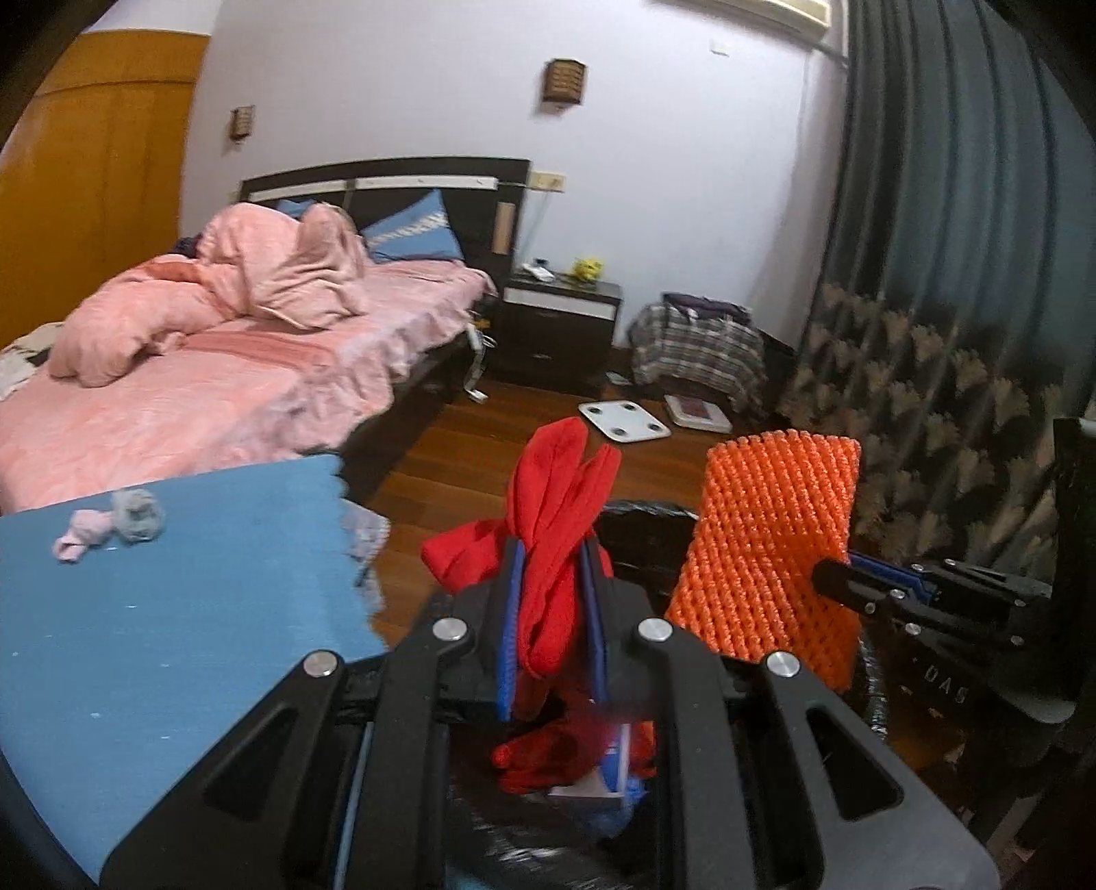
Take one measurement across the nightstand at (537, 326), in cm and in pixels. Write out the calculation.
Real size ≈ 49.8 cm
Opposite edges: (496, 318), (612, 343)
Size in pixels = √((612 − 496)² + (343 − 318)²) = 119 px
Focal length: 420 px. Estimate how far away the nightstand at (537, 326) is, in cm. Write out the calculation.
Distance = focal length × real size ÷ size in pixels = 420 × 49.8 ÷ 119 = 175.8 cm
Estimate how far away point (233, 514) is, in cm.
30.1
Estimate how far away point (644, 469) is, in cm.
141.3
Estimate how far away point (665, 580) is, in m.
0.374
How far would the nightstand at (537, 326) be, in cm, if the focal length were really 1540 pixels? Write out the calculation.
Distance = focal length × real size ÷ size in pixels = 1540 × 49.8 ÷ 119 = 644.5 cm
